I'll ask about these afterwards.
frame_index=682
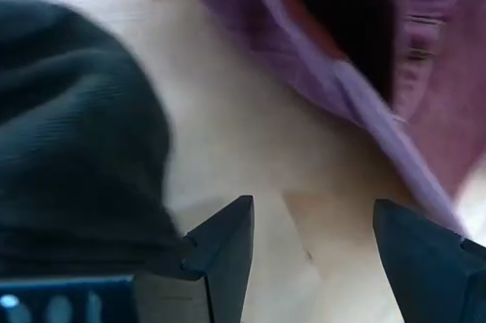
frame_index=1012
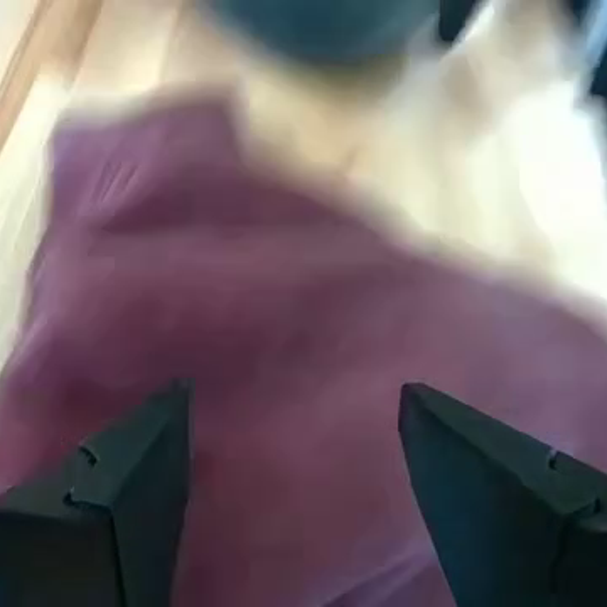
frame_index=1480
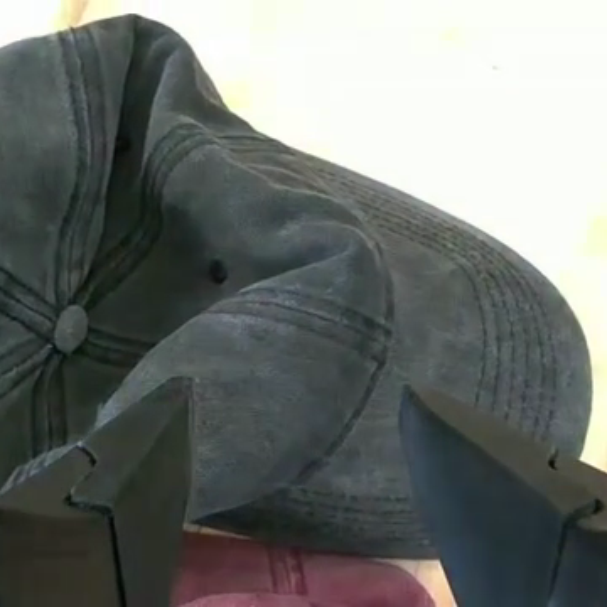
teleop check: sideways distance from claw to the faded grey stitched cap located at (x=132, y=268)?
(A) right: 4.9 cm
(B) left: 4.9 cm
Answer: (B) left: 4.9 cm
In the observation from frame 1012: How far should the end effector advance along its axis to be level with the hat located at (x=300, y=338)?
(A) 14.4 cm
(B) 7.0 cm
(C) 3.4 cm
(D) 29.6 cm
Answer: (B) 7.0 cm
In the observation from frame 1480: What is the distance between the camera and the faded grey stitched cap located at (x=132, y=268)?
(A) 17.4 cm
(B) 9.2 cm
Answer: (A) 17.4 cm
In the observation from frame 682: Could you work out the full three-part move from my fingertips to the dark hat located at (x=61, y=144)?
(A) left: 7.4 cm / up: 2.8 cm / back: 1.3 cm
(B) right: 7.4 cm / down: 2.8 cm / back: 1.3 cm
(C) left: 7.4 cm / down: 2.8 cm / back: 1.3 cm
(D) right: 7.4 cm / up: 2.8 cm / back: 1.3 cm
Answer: (A) left: 7.4 cm / up: 2.8 cm / back: 1.3 cm
